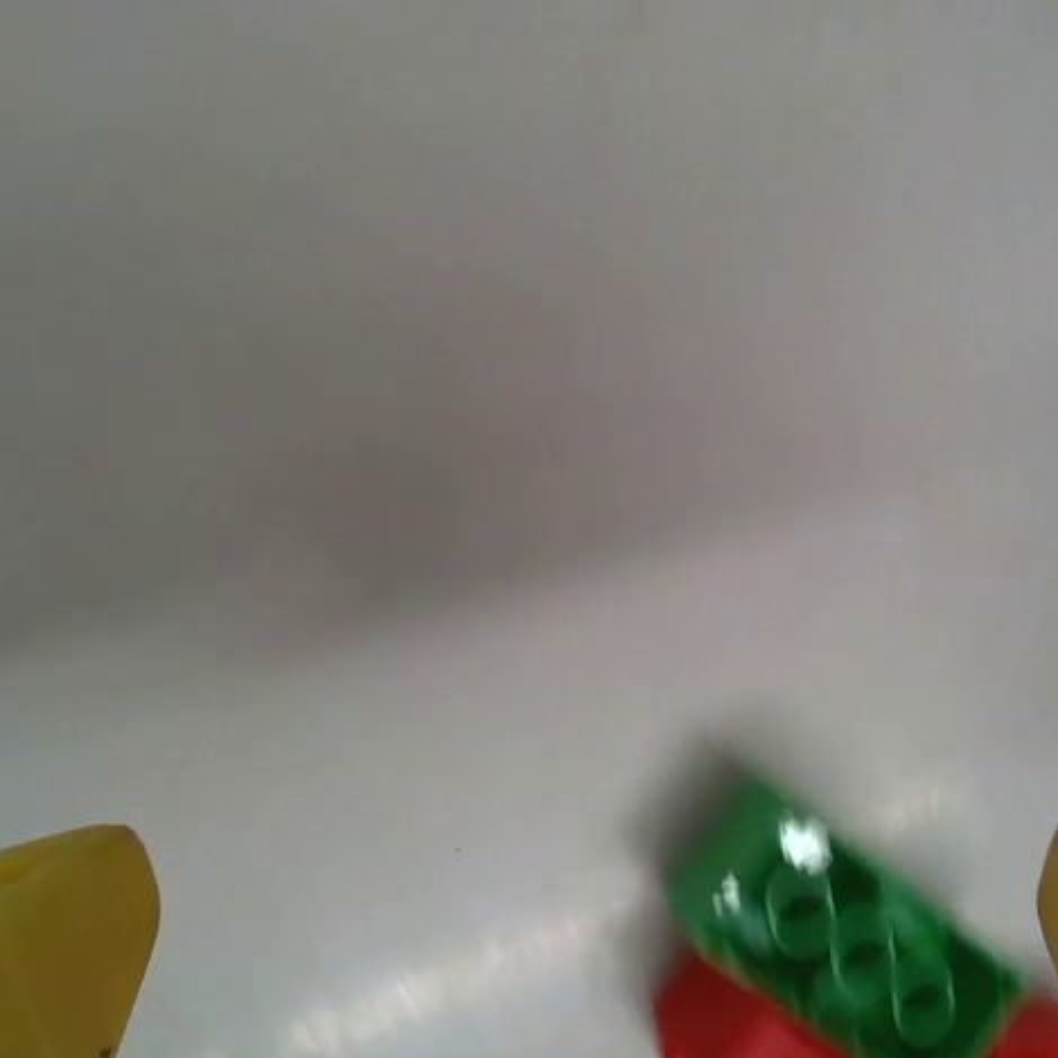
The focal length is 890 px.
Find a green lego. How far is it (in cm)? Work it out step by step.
Location: (781, 903)
Edge pixels: (795, 1013), (895, 879)
Span in pixels = √((895 - 795)² + (1013 - 879)²) = 167 px
True span ≈ 3.0 cm
Depth = focal length × true span / span in pixels = 890 × 3.0 / 167 = 16.0 cm
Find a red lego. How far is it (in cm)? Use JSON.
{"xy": [720, 1036], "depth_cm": 15.6}
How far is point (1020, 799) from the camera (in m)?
0.194
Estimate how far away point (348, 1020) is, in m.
0.166
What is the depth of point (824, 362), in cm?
18.2
